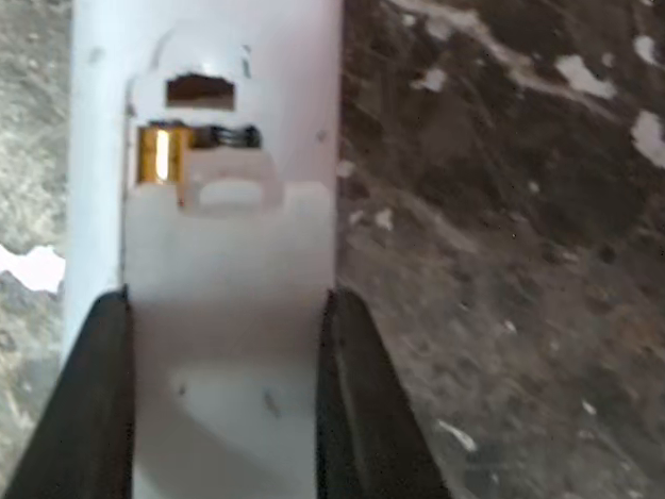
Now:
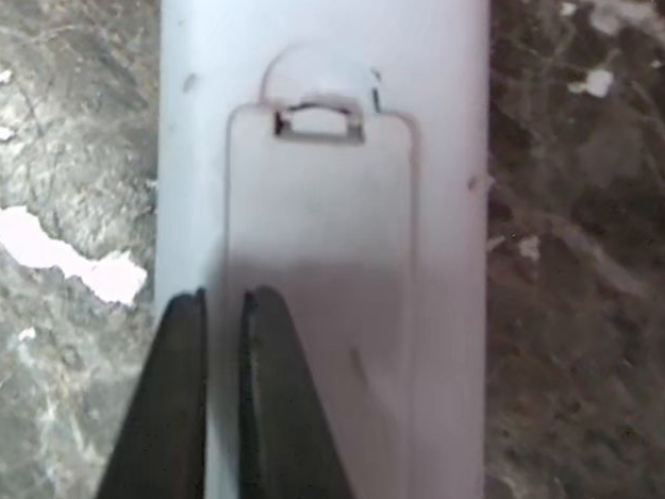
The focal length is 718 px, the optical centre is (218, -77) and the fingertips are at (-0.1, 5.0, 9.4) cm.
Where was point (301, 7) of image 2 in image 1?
out of view
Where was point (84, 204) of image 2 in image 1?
[11, 208]
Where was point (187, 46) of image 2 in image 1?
[92, 25]
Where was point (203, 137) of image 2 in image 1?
[105, 104]
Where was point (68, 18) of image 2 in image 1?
out of view
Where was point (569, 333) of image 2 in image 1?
[418, 286]
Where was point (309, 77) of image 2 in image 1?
[192, 50]
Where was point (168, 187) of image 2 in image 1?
[77, 157]
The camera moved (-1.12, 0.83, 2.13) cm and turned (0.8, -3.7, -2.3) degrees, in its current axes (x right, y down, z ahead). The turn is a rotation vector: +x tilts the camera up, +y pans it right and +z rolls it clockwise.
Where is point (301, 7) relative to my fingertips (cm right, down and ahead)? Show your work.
Match in image 1: out of view, so can't triangulate
Estimated depth ≈ 10.2 cm
Right of the camera = (x - centre x) × depth / focal length = (301 - 218) × 10.2 / 718 = 1.2 cm
Down from the camera = (y - centre y) × depth / focal length = (7 - (-77)) × 10.2 / 718 = 1.2 cm
From the fingertips = (right, down, depth) - fingertips = (1.2, 1.2, 10.2) - (-0.1, 5.0, 9.4) = (1.3, -3.8, 0.8) cm
Would the fingertips close on that exact spot? no
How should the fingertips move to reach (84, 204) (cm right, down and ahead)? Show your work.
Match in image 1: (11, 208)
Lens distortion: small
With the camera's turn undone = (11, 208) rotated by (-0.8, 3.7, 2.3) degrees = (48, 207)
Shift in x = 48 - 84 = -36 px
Pixels from centre = 48 - 218 = -170 px
Depth = (focal length × move right - pixels from centre × move ahead) / shift = (718 × (-1.12) - (-170) × 2.13) / (-36) = (-804.16 - (-362.1)) / (-36) = -442.06 / (-36) = 12.3 cm
Right of the camera ≈ -2.3 cm
Down from the camera ≈ 4.5 cm
From the fingertips = (right, down, depth) - fingertips = (-2.3, 4.5, 12.3) - (-0.1, 5.0, 9.4) = (-2.2, -0.5, 2.9) cm
Would the fingertips close on that exact spot? no
